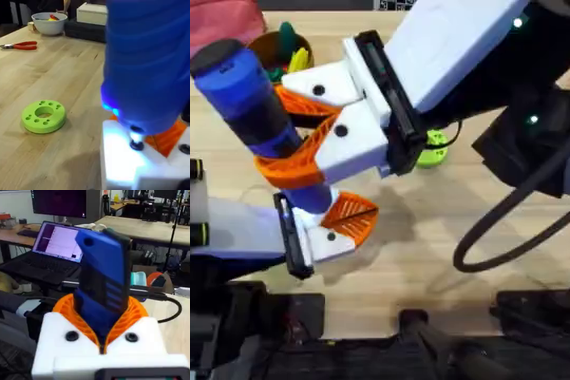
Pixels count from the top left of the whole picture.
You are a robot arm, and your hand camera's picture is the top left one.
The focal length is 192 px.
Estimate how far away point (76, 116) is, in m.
0.423
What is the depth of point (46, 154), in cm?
33.7
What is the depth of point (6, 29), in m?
2.285
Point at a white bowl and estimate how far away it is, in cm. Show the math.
Pixel: (49, 22)
Opposite edges: (33, 23), (64, 23)
Size in the image = 64 - 33 = 31 px
Physical size ≈ 12.6 cm
Distance from the camera = focal length · physical size / size in the image = 192 · 12.6 / 31 = 78.0 cm
